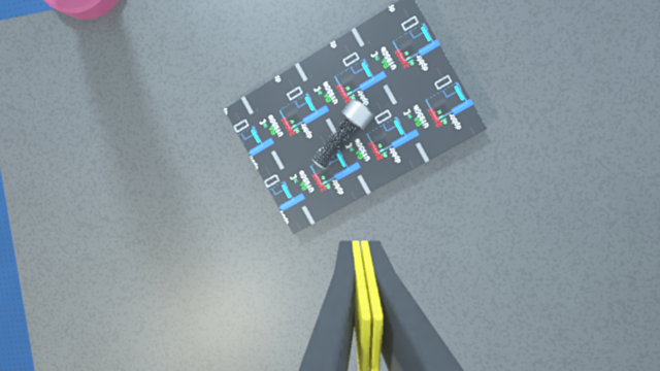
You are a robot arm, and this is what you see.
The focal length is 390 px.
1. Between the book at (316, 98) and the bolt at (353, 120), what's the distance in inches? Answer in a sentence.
It's about 1.9 inches.
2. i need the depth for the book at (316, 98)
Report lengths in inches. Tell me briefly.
14.1 inches.
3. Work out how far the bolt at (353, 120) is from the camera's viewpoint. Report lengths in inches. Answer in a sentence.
That's 13.0 inches.
